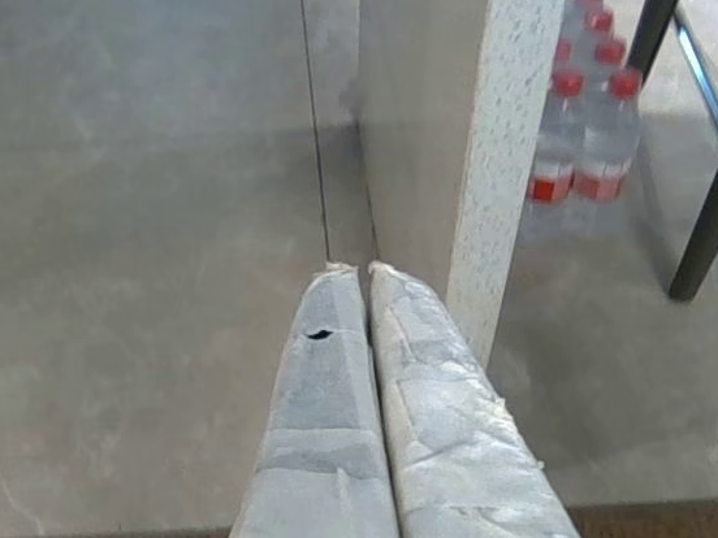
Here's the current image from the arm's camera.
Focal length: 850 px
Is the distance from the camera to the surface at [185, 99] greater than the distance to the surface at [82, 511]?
yes
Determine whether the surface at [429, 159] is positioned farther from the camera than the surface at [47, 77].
no
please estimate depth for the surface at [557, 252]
1073 mm
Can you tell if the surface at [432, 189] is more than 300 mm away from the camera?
yes
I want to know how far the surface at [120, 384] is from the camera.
905 mm
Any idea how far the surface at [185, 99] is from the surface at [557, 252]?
598 mm
